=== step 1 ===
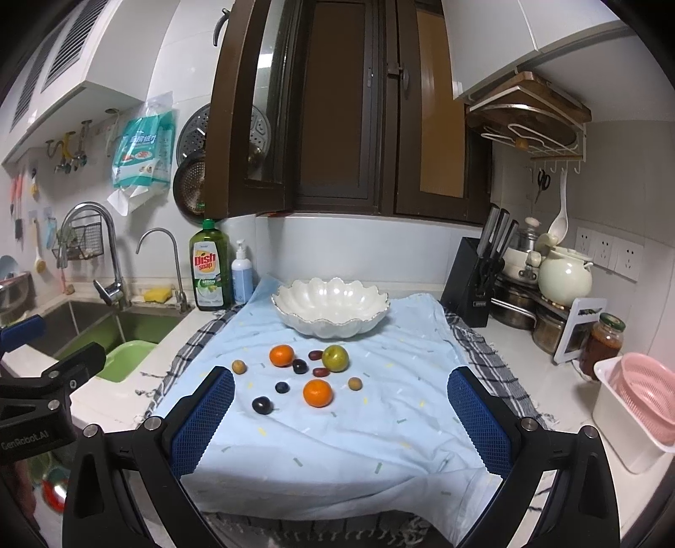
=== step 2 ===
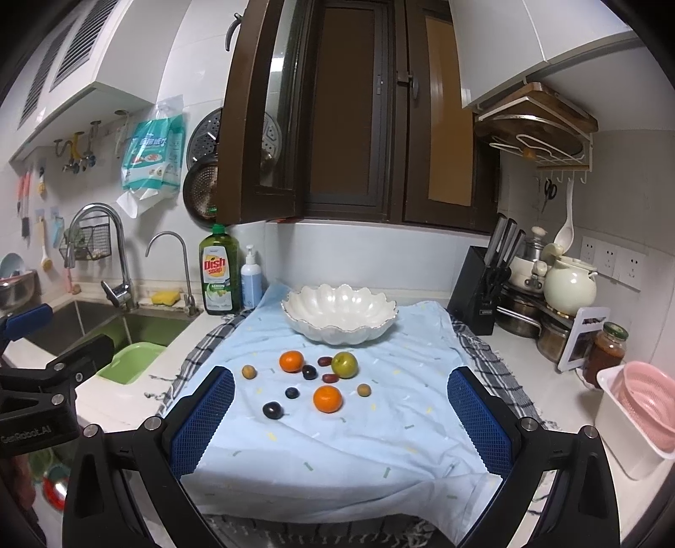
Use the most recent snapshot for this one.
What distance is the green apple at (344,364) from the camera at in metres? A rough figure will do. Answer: 0.45m, roughly.
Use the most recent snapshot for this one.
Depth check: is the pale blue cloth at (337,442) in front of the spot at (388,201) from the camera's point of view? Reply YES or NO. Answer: YES
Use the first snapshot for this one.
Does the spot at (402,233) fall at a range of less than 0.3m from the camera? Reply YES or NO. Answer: NO
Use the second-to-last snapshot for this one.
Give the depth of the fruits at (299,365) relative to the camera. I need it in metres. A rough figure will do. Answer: Estimated at 0.44m.
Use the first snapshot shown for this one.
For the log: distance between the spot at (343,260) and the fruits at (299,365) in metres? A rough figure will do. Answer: About 0.39m.
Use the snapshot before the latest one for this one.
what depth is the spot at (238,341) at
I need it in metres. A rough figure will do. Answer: Its depth is about 0.52m.
